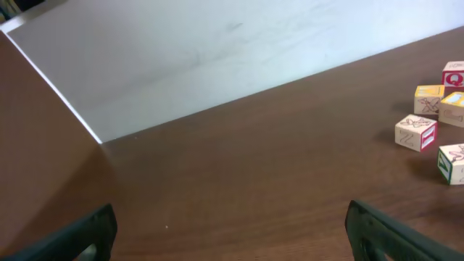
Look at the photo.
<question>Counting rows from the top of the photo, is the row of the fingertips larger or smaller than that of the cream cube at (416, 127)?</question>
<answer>larger</answer>
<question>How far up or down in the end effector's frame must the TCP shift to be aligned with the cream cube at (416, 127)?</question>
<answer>down by 1.9in</answer>
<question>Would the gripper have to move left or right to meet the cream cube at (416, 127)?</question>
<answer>right</answer>
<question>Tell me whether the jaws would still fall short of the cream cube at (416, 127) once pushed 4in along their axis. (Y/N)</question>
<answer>Y</answer>
